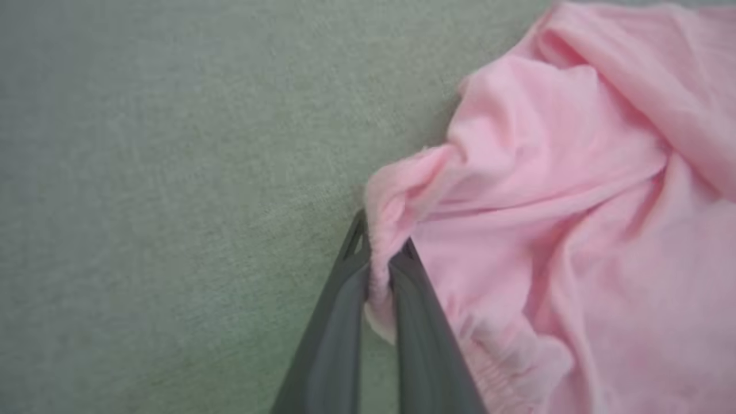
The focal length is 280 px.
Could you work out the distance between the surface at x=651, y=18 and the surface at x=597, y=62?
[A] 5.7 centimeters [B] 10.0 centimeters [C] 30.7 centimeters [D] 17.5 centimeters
[A]
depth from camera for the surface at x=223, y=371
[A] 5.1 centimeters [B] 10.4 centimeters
[B]
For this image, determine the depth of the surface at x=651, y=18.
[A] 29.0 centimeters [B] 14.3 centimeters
[B]
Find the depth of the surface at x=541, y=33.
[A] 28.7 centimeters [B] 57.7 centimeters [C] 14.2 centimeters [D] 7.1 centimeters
[C]
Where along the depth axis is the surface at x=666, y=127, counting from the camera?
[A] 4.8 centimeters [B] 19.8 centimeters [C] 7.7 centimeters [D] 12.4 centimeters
[D]
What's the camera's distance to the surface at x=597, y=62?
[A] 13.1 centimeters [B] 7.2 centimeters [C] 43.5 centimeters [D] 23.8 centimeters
[A]
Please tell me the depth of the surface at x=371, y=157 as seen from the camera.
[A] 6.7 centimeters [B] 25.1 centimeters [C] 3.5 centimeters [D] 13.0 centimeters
[D]
